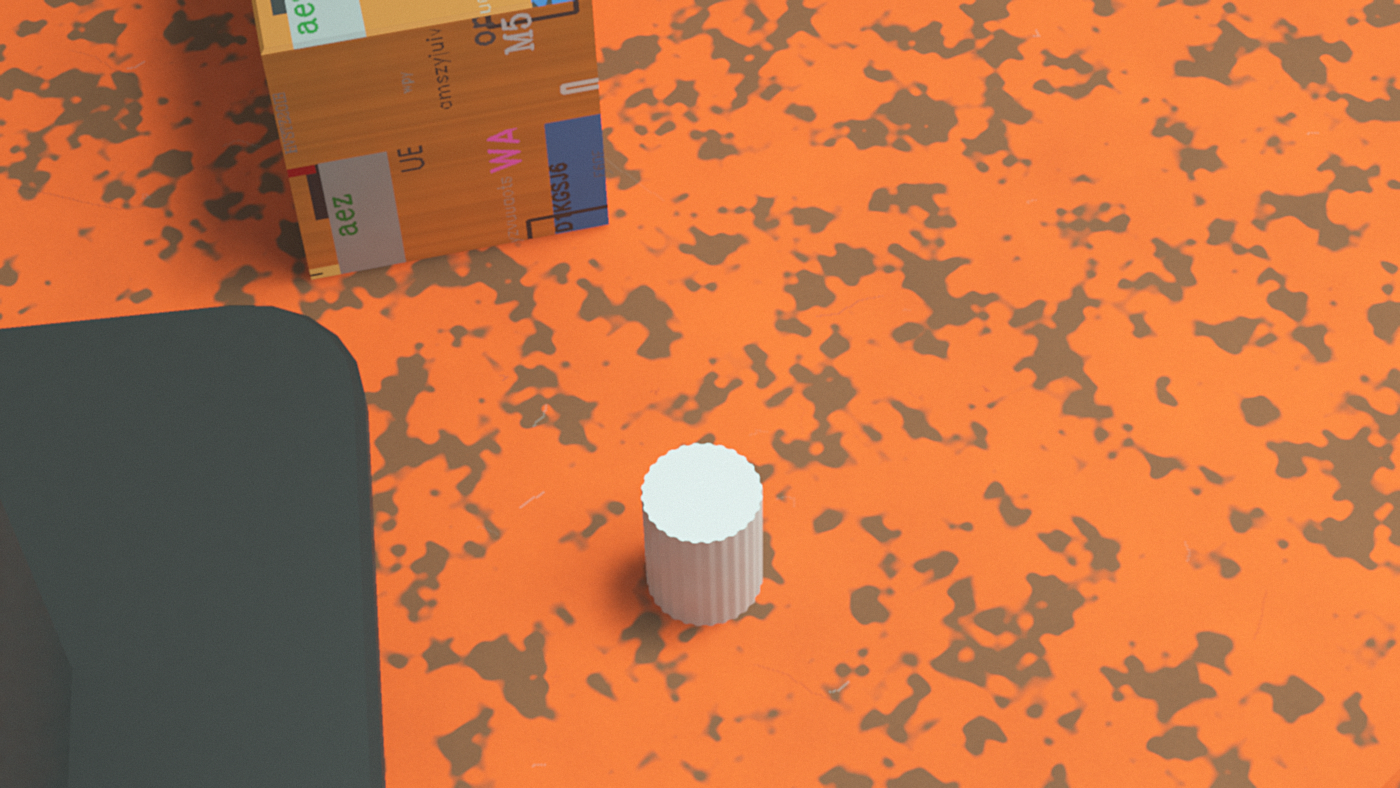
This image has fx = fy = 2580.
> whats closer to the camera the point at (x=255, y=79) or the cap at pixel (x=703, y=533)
The cap at pixel (x=703, y=533)
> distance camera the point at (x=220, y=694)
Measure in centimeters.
Roughly 46.0 cm
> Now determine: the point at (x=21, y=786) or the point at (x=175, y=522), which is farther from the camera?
The point at (x=175, y=522)
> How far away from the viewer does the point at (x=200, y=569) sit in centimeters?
Roughly 47.6 cm
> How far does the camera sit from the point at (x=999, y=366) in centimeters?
Roughly 51.3 cm
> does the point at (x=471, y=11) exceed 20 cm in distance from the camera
Yes
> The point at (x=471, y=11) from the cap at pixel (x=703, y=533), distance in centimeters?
Roughly 10.8 cm
